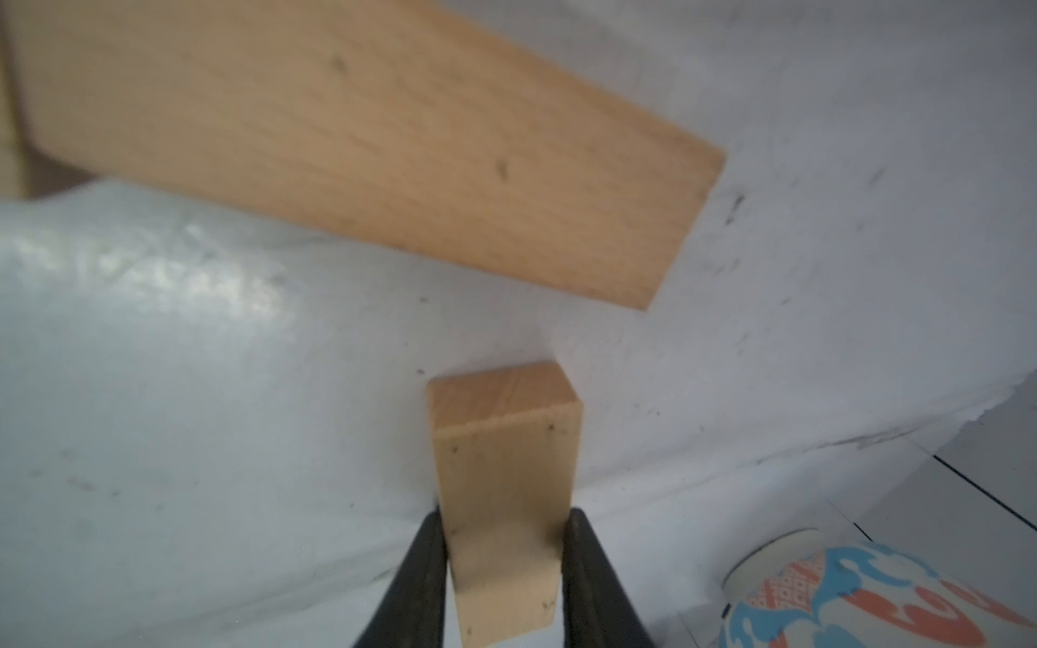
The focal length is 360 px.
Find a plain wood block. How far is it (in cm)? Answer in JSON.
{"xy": [505, 574], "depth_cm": 9.0}
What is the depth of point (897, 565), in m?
0.137
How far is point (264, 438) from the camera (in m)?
0.072
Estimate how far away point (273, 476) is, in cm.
7.7
